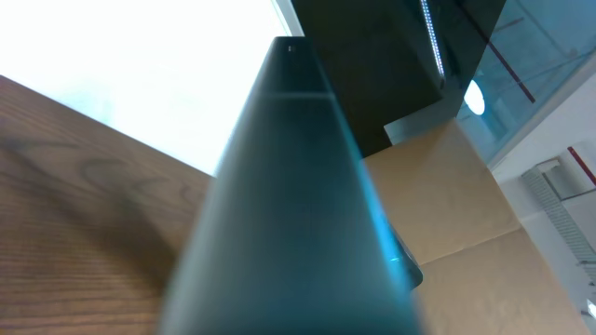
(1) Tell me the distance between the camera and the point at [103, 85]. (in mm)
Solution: approx. 460 millimetres
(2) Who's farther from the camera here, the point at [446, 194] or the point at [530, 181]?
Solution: the point at [530, 181]
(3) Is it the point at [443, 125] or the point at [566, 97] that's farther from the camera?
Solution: the point at [566, 97]
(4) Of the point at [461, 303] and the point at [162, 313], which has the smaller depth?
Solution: the point at [162, 313]
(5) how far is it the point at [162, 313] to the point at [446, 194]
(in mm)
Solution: approx. 883 millimetres
